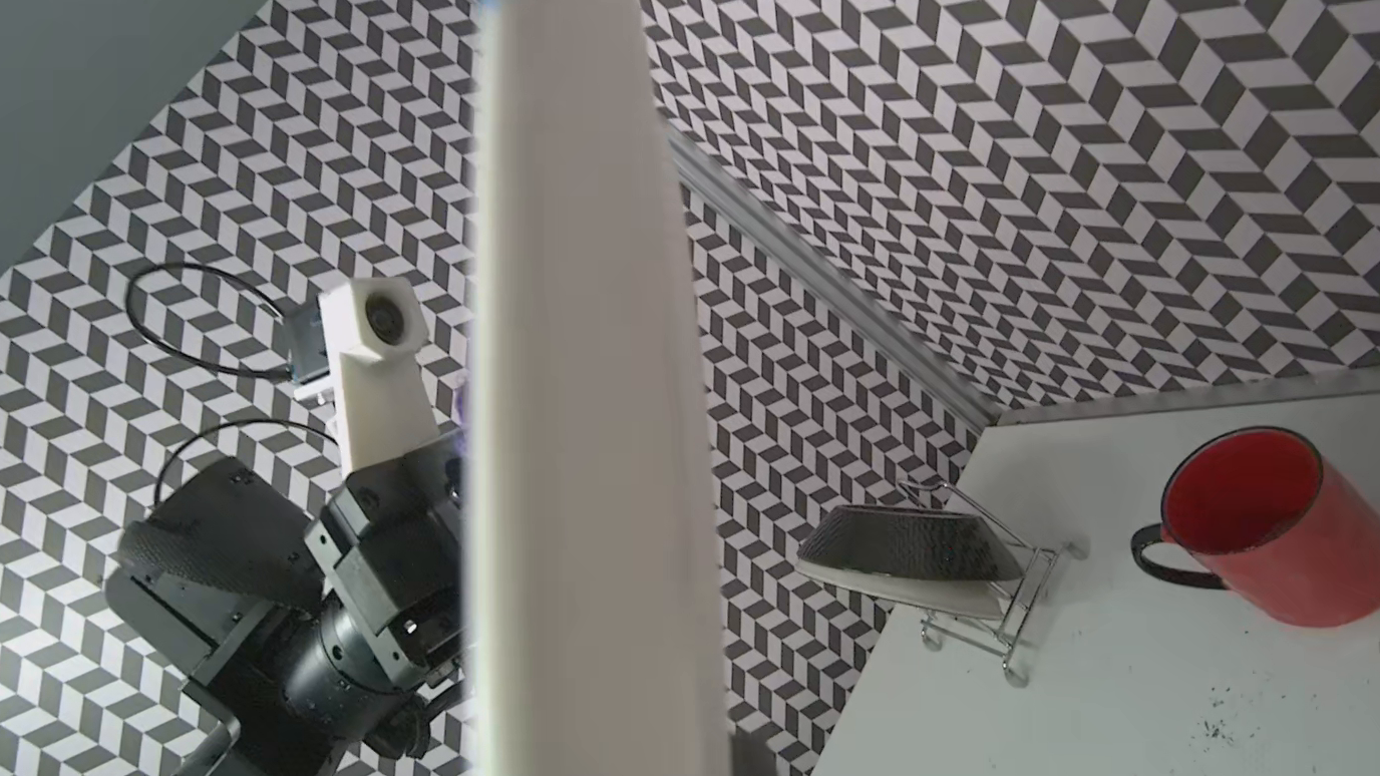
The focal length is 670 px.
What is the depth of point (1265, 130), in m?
0.387
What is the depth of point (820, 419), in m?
0.781
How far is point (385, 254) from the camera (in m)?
0.693
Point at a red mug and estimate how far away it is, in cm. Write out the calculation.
Position in the image: (1337, 576)
Endpoints: (1252, 601), (1307, 441)
Apparent size = √((1307 - 1252)² + (601 - 441)²) = 169 px
Physical size ≈ 9.2 cm
Distance = focal length · physical size / apparent size = 670 · 9.2 / 169 = 36.5 cm
